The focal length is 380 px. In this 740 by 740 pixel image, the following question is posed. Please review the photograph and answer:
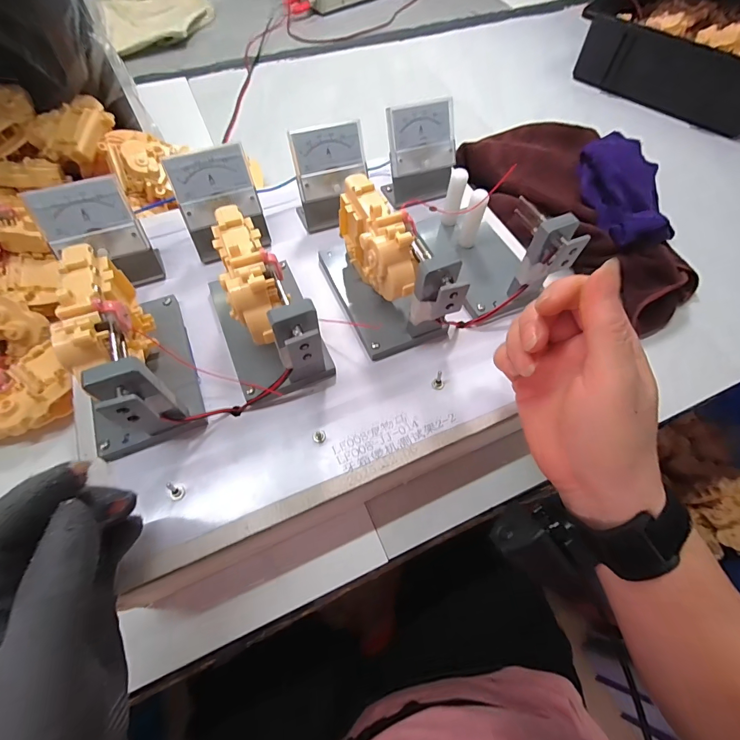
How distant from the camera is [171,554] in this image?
8.98 inches

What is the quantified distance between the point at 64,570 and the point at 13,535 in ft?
0.081

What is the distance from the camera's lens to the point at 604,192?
1.428 feet

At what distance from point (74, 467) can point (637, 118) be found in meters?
0.848

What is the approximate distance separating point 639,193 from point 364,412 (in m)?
0.409

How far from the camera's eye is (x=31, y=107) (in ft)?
1.410

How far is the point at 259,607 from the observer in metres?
0.280

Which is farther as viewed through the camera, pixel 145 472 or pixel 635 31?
pixel 635 31

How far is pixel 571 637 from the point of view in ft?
1.458

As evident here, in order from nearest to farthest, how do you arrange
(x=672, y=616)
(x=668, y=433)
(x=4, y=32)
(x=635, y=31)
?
1. (x=672, y=616)
2. (x=4, y=32)
3. (x=635, y=31)
4. (x=668, y=433)

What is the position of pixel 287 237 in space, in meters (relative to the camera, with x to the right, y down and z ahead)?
(-0.079, -0.126, 0.361)

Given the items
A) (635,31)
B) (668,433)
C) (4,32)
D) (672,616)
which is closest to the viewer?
(672,616)

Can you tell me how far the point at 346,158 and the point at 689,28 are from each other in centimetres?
73.6

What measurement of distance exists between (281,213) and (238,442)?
237 mm

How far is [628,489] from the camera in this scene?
201 mm

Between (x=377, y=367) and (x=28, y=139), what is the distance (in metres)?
0.474

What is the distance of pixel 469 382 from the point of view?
29.2 cm

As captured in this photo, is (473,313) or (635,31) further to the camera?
(635,31)

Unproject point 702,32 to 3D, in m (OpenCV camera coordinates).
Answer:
(0.534, -0.542, 0.611)

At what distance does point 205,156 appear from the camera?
30.5 cm

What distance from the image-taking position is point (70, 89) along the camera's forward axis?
41.6 cm

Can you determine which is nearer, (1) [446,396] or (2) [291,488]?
(2) [291,488]

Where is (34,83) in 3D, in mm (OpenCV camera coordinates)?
(-372, -317, 421)
